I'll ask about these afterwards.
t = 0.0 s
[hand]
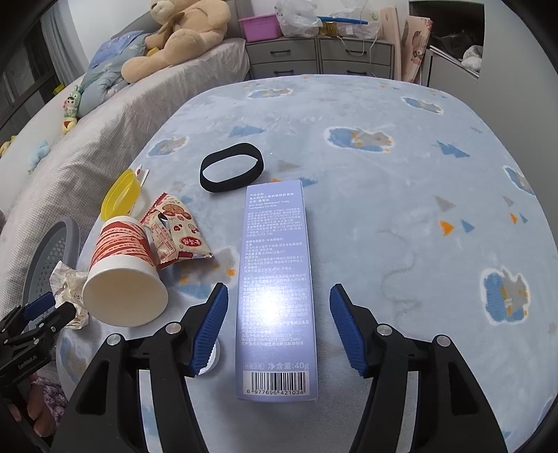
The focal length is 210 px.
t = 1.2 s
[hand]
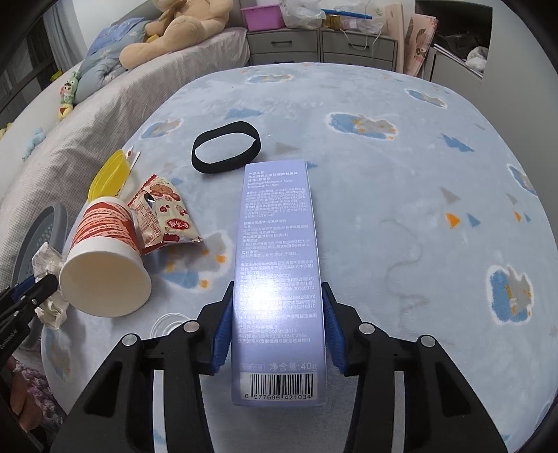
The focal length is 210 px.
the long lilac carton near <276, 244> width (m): 0.043
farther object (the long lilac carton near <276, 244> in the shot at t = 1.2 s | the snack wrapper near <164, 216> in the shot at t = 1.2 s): snack wrapper
